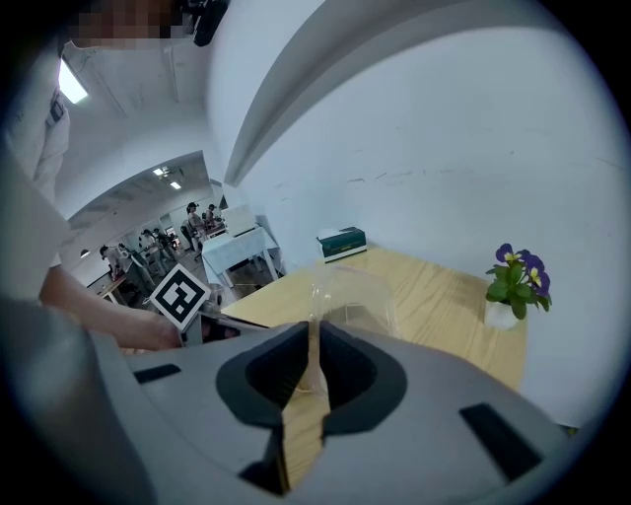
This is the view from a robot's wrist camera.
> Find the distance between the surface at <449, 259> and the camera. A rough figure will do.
~13 in.
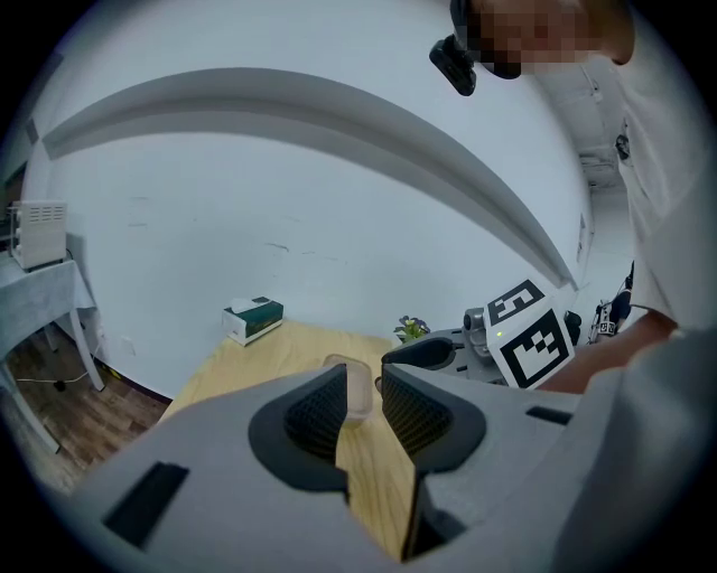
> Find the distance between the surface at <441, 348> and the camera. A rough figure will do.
~8 in.
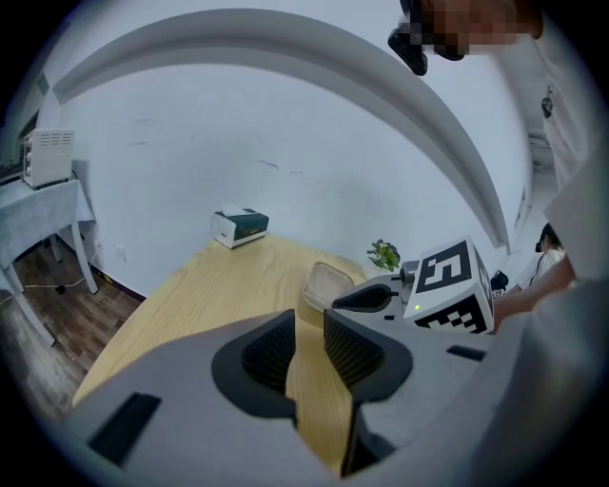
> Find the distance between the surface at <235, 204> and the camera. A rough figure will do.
~19 in.
